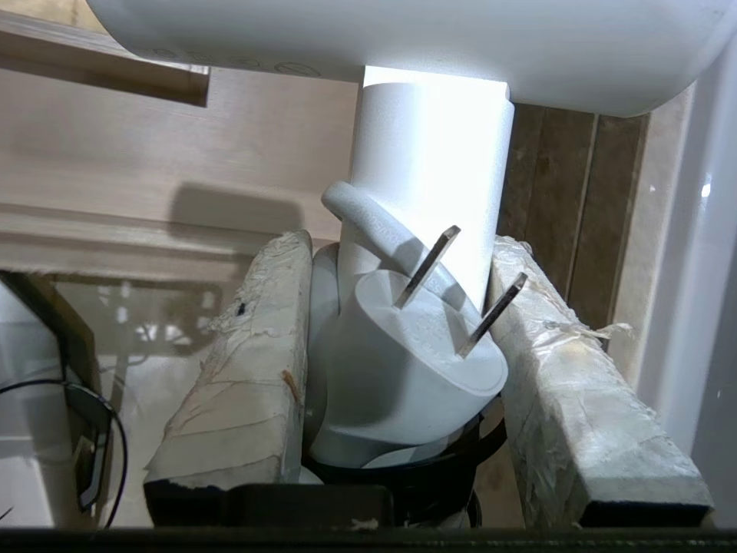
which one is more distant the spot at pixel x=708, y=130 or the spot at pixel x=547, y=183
The spot at pixel x=547, y=183.

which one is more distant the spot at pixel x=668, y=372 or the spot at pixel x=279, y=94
The spot at pixel x=279, y=94.

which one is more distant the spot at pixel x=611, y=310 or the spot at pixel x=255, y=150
The spot at pixel x=255, y=150.

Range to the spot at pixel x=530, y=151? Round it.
About 56 cm.

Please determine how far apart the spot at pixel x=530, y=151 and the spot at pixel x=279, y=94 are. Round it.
About 32 cm.

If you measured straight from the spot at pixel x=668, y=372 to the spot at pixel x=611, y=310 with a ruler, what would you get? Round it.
About 8 cm.

